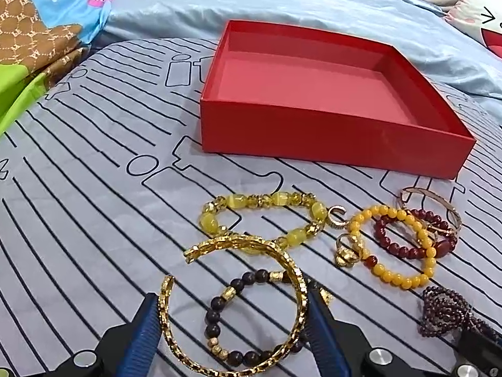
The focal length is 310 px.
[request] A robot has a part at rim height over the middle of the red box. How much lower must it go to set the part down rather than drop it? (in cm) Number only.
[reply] 4.9
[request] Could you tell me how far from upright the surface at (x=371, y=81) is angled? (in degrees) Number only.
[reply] 89
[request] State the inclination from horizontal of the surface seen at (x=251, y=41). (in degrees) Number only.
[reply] 84
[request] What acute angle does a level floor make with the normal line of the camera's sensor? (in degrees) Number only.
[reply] 45
